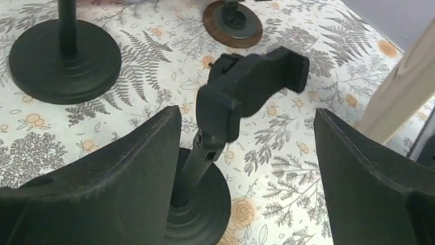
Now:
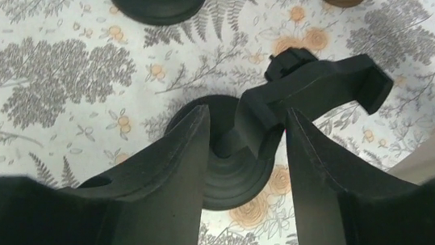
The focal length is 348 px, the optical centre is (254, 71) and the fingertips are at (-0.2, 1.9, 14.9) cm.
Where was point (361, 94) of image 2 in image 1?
[288, 81]
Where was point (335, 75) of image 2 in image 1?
[265, 62]
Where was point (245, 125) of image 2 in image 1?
[209, 115]
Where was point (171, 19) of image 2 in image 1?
[92, 92]
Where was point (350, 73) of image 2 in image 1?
[275, 59]
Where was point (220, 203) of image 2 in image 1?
out of view
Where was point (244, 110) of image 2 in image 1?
[204, 102]
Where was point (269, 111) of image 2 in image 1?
[227, 95]
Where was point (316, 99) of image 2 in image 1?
[258, 84]
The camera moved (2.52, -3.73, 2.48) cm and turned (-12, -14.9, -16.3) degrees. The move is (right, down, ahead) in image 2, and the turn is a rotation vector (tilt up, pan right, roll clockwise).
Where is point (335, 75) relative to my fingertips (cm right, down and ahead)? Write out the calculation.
Same point in image 1: (265, 62)
Lens distortion: small
Corrected for the turn = (265, 62) rotated by (12, 14.9, 16.3) degrees = (372, 3)
Parallax in y = 3 - 75 = -72 px
Pixels from centre = 3 - 71 = -68 px
Depth = (focal length × move down - pixels from centre × move ahead) / parallax = (348 × (-3.73) - (-68) × 2.48) / (-72) = (-1298.04 - (-168.64)) / (-72) = -1129.4 / (-72) = 15.7 cm
Right of the camera = (x - centre x) × depth / focal length = (335 - 254) × 15.7 / 348 = 3.7 cm
Down from the camera = (y - centre y) × depth / focal length = (75 - 71) × 15.7 / 348 = 0.2 cm
From the fingertips = (right, down, depth) - fingertips = (3.7, 0.2, 15.7) - (-0.2, 1.9, 14.9) = (3.9, -1.7, 0.8) cm
Would closing now pinch that exact spot? no
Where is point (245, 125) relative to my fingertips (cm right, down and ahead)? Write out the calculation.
Same point in image 1: (209, 115)
Lens distortion: small
Corrected for the turn = (209, 115) rotated by (12, 14.9, 16.3) degrees = (299, 41)
Parallax in y = 41 - 125 = -84 px
Pixels from centre = 41 - 71 = -30 px
Depth = (focal length × move down - pixels from centre × move ahead) / parallax = (348 × (-3.73) - (-30) × 2.48) / (-84) = (-1298.04 - (-74.4)) / (-84) = -1223.64 / (-84) = 14.6 cm
Right of the camera = (x - centre x) × depth / focal length = (245 - 254) × 14.6 / 348 = -0.4 cm
Down from the camera = (y - centre y) × depth / focal length = (125 - 71) × 14.6 / 348 = 2.3 cm
From the fingertips = (right, down, depth) - fingertips = (-0.4, 2.3, 14.6) - (-0.2, 1.9, 14.9) = (-0.2, 0.4, -0.3) cm
Would closing now pinch that exact spot? yes
